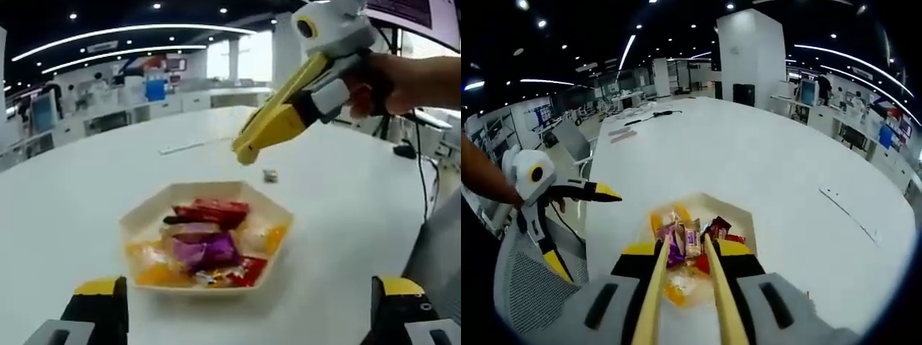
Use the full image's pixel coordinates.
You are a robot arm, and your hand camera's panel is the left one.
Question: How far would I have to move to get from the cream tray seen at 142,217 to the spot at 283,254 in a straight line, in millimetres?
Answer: 192

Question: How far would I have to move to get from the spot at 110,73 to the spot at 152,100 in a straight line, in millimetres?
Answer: 4461

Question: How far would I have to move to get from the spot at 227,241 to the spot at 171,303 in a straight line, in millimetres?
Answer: 92

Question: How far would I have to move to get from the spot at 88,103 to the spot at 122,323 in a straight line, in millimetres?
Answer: 5569

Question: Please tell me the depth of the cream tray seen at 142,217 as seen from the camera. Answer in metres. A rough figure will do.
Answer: 0.27

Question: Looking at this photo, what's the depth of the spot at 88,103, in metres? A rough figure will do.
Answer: 4.12

